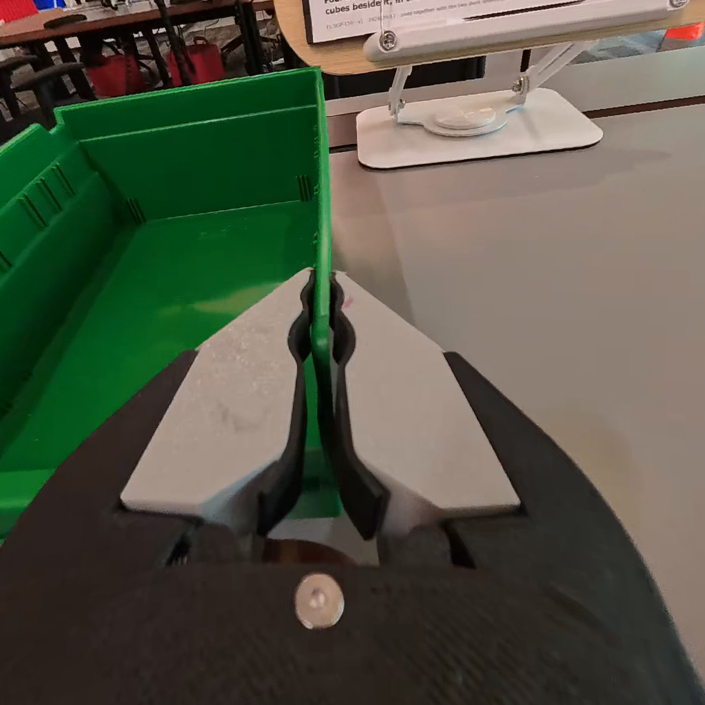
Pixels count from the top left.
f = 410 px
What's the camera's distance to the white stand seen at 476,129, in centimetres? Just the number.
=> 40.1
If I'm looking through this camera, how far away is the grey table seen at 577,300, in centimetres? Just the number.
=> 25.2
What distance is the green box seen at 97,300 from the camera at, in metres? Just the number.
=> 0.286
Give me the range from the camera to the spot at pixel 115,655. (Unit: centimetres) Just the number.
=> 4.7
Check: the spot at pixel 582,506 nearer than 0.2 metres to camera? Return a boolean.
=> true
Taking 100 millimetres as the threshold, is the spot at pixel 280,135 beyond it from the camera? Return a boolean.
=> true
